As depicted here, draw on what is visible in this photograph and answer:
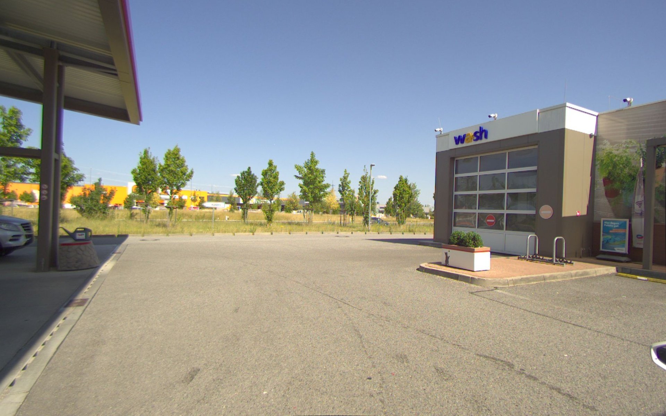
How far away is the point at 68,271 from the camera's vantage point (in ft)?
23.6

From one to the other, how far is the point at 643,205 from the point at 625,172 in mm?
2107

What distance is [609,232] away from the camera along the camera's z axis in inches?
389

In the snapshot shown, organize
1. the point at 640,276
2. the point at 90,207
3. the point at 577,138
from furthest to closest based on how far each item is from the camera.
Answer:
the point at 90,207
the point at 577,138
the point at 640,276

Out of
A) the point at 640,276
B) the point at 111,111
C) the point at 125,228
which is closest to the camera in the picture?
the point at 640,276

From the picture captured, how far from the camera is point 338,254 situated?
1051 centimetres

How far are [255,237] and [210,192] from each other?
176 ft

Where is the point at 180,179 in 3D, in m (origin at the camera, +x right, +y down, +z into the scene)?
(-10.23, -1.95, 22.58)

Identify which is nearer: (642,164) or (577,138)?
(642,164)

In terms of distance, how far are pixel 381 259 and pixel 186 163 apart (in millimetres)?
17918

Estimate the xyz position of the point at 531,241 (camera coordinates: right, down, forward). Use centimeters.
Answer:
(628, 96, 1098)

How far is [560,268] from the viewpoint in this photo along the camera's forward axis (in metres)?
7.65

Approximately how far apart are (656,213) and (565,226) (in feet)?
7.04

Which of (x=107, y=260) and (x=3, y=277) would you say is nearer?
(x=3, y=277)

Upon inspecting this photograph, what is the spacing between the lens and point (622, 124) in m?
10.1

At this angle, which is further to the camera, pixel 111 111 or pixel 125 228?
pixel 125 228

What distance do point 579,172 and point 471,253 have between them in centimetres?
581

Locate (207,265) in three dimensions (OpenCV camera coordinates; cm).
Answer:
(-313, 129, 833)

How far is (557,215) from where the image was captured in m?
10.1

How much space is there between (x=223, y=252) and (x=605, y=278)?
10.1m

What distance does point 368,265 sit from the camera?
27.8 feet

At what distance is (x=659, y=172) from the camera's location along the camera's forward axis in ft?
30.8

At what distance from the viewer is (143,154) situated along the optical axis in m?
26.6
